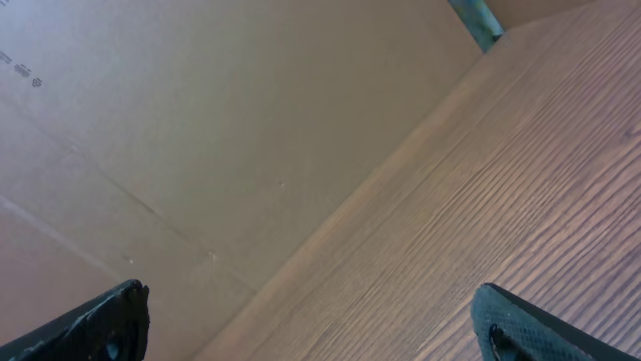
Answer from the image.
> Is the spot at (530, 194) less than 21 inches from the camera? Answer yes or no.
yes
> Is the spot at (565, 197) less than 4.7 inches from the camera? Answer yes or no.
no
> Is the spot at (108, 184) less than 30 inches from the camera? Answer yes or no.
yes
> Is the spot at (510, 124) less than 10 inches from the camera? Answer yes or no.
no
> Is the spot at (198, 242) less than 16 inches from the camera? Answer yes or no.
no
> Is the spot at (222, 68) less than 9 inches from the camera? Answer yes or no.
no
